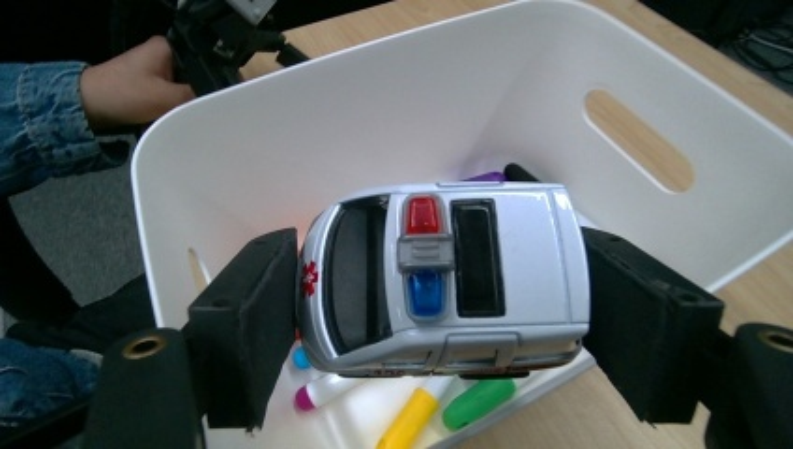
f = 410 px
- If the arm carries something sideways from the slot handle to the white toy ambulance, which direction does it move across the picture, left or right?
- Left
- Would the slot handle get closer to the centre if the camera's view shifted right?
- Yes
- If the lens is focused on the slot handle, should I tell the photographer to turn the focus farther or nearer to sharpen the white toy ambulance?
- Nearer
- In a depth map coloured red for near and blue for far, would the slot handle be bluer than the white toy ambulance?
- Yes
